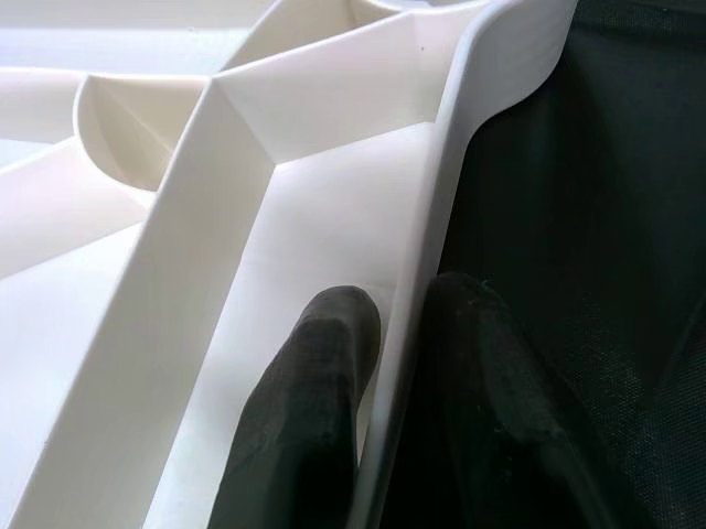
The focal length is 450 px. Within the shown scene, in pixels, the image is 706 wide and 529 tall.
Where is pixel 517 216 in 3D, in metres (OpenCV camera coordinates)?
(0.042, -0.013, 0.117)

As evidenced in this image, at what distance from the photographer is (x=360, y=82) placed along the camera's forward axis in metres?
0.127

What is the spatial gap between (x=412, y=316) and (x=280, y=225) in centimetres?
7.9

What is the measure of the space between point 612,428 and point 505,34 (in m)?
0.089

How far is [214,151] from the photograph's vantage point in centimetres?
13.1

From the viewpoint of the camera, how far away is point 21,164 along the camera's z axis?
14.5 cm

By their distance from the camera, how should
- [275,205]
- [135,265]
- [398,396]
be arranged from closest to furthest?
[398,396] < [135,265] < [275,205]

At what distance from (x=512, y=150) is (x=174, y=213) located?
9.5 centimetres

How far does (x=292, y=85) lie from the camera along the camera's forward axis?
129 mm

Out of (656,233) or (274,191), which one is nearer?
(656,233)

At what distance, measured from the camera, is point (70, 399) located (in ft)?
0.297

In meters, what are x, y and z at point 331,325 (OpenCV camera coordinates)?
(-0.004, 0.010, 0.075)

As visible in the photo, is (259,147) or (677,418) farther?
(259,147)

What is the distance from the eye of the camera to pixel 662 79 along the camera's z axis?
122 millimetres

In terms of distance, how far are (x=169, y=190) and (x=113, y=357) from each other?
4.4 centimetres

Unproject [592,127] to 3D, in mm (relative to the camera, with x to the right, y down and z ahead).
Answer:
(65, -38, 122)

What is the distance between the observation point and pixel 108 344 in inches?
3.87

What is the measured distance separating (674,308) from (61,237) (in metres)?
0.189

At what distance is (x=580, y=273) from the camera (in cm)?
10.4

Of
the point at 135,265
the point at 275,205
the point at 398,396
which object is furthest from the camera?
the point at 275,205

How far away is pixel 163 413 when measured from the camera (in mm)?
117

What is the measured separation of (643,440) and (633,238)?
46 mm
